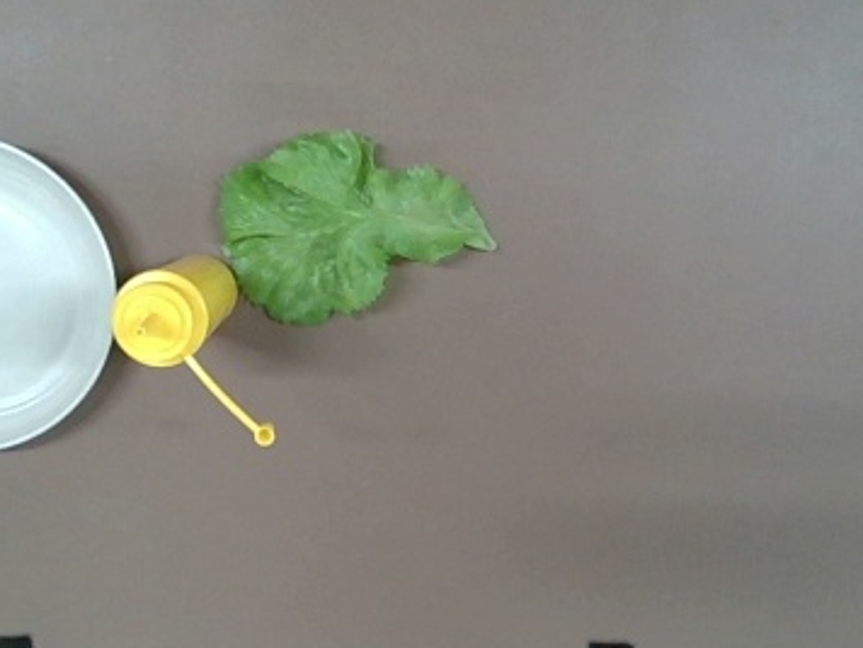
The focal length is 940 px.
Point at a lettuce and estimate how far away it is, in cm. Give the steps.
Pixel: (340, 222)
Endpoints: (234, 269), (440, 170)
Apparent size = √((440 - 234)² + (269 - 170)²) = 229 px
Actual size ≈ 14.4 cm
Depth = focal length × actual size / apparent size = 940 × 14.4 / 229 = 59.1 cm
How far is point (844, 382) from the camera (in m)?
0.620
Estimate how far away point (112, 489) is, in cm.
61.9
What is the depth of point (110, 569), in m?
0.627
